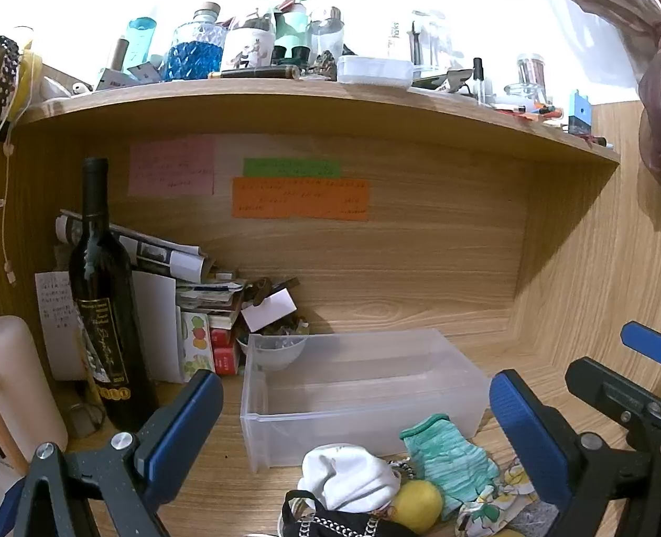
How far away does the yellow ball seen at x=416, y=506 sit from the point where this was shot?
0.187 metres.

How far from the camera would you say the flowery cloth seen at x=488, y=506 is?
0.170 metres.

Pick the nearer of the dark bottle seen at x=103, y=309 and the white cloth seen at x=349, y=477.
The white cloth.

Of pixel x=153, y=434 and the green striped cloth seen at x=446, y=461, which is a longer way from the camera?
The green striped cloth seen at x=446, y=461.

How much distance separates the camera from the wooden bench seen at x=210, y=498?
0.221 metres.

In terms of distance from the camera, does pixel x=511, y=517 exceed pixel x=508, y=289? (yes/no)
No.

How far are the flowery cloth seen at x=488, y=506 and the green striped cloth seen at x=446, y=461 from each other?
0.063 metres.

Camera distance of pixel x=515, y=197?
0.516 metres.

